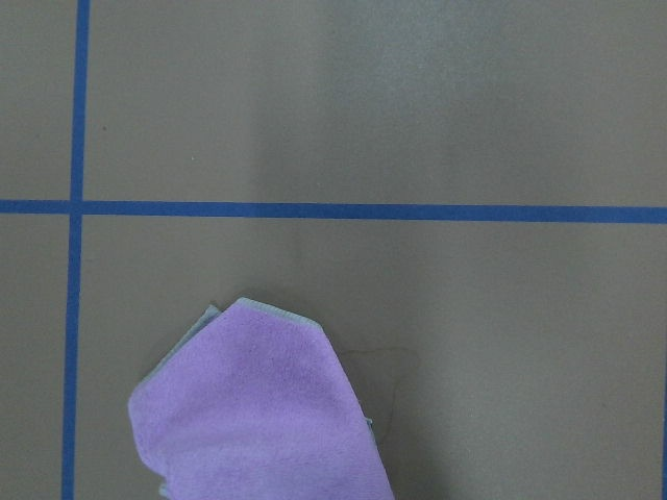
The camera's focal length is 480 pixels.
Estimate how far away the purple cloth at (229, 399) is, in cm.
31.4
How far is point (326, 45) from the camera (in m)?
0.327
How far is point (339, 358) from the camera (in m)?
0.323
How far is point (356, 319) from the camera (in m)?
0.322
